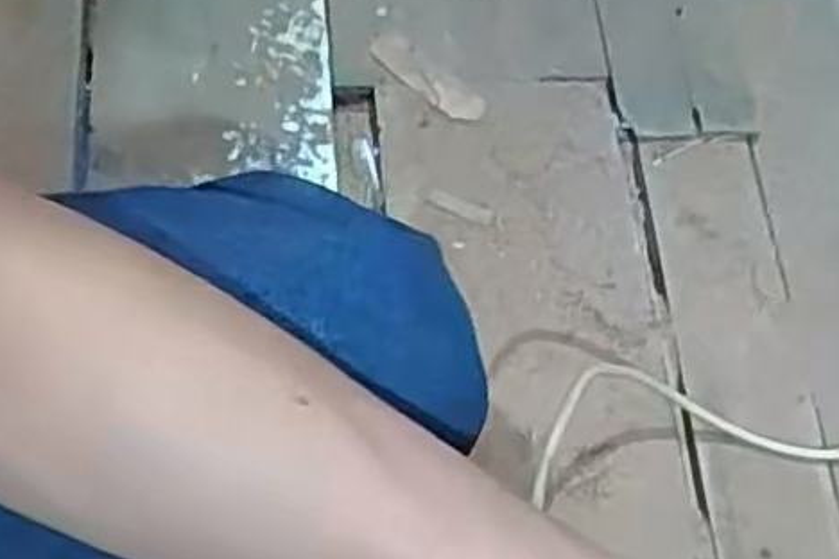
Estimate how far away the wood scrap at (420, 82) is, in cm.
80.7
